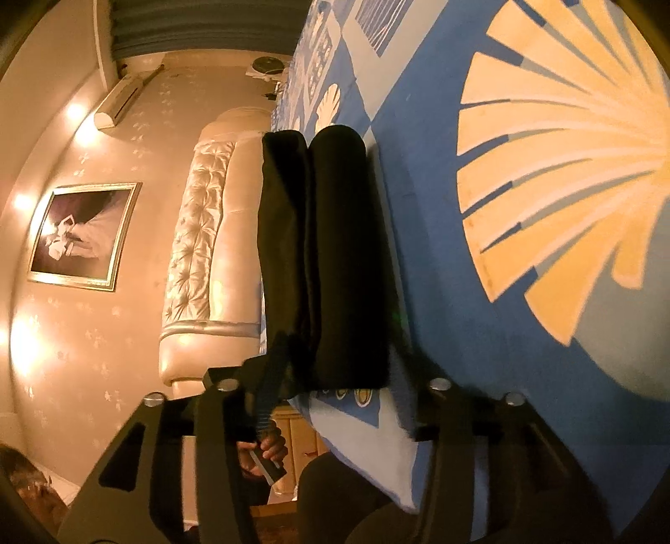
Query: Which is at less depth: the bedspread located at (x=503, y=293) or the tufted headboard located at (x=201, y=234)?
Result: The bedspread.
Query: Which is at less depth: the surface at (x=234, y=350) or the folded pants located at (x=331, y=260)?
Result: The folded pants located at (x=331, y=260).
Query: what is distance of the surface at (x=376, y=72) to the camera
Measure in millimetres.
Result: About 153 millimetres.
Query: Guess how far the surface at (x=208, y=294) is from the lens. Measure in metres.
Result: About 1.155 metres.
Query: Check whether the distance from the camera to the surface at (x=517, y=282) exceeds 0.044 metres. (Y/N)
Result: Y.
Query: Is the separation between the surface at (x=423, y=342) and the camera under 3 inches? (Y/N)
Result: N.
